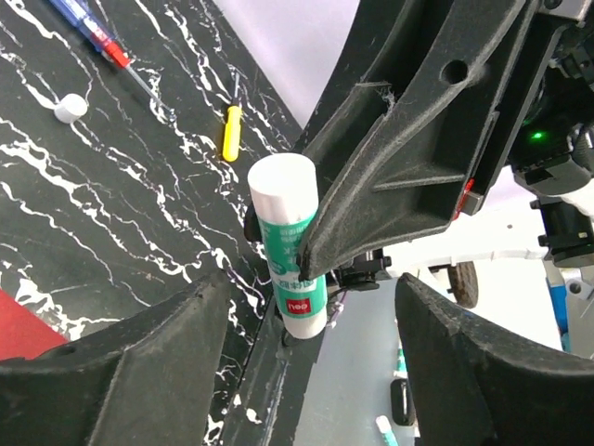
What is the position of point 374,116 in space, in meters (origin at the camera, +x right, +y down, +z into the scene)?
(0.030, -0.040, 0.152)

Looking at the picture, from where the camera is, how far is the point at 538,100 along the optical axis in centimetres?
21.9

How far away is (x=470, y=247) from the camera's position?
48.0 cm

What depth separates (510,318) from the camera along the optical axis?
2.482m

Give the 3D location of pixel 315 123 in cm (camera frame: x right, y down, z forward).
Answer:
(0.7, -3.5, 14.2)

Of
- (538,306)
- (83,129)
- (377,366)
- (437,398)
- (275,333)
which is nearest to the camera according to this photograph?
(437,398)

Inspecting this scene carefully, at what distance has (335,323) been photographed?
672 millimetres

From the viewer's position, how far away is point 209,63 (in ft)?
1.873

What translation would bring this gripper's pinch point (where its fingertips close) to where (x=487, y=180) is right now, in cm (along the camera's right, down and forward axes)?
(7.6, -3.7, 1.7)

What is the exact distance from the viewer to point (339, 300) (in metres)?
0.689

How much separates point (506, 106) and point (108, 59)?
0.418 metres

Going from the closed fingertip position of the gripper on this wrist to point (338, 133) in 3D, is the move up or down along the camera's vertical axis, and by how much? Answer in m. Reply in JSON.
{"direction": "up", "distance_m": 0.051}

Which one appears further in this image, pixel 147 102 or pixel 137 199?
pixel 147 102

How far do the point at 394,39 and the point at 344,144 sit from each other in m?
0.043

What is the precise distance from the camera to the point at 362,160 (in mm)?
127

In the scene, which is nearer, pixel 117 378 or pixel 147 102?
pixel 117 378

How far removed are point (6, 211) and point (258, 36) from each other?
47.9 centimetres

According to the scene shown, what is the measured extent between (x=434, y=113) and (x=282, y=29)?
0.593m

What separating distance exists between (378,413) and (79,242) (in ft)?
1.927

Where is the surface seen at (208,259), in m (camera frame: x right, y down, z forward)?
(-0.104, 0.043, 0.482)

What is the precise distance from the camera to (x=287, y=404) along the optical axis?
0.526 m

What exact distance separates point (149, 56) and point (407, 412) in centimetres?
72.6

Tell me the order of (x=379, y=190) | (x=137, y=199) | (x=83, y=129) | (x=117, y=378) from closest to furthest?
(x=117, y=378) < (x=379, y=190) < (x=83, y=129) < (x=137, y=199)

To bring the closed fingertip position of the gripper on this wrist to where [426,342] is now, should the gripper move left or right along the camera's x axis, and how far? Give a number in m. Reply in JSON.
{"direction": "right", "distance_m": 0.029}

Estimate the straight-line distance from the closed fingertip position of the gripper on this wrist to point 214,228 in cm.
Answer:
36.9

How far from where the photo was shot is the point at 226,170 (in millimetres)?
547

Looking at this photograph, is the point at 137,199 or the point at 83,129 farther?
the point at 137,199
